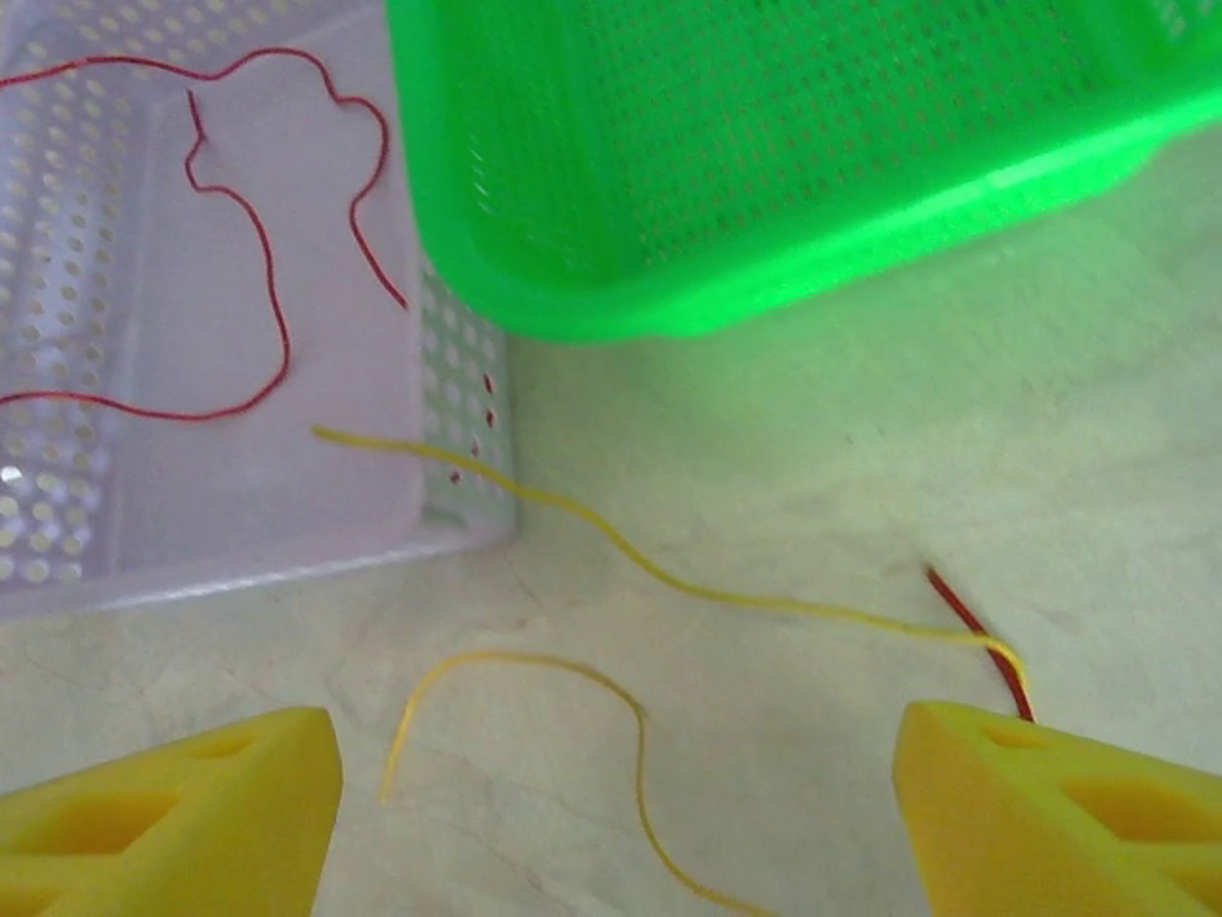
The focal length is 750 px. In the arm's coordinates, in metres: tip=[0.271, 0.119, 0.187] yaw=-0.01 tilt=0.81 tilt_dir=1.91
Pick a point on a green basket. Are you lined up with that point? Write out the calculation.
Green basket: at (802, 172)
Spot straight below the gripper: (792, 707)
Gap right in the image ≈ 0.022 m
Gap up in the image ≈ 0.196 m
Image right, in the arm's axes = (cos(yaw), sin(yaw)) = (cos(-0.01), sin(-0.01)) = (1.000, -0.010)
Image up, in the arm's axes = (-sin(yaw), cos(yaw)) = (0.010, 1.000)
Move = gap right · image right + gap up · image up = 0.022 · (1.000, -0.010) + 0.196 · (0.010, 1.000) = (0.024, 0.196) m
Goal = tip + move = (0.271, 0.119) + (0.024, 0.196) = (0.295, 0.315) m
Distance to move = √(0.024² + 0.196²) = 0.197 m
Lined up (within 0.02 m)? 0.197 ≥ 0.02, so no
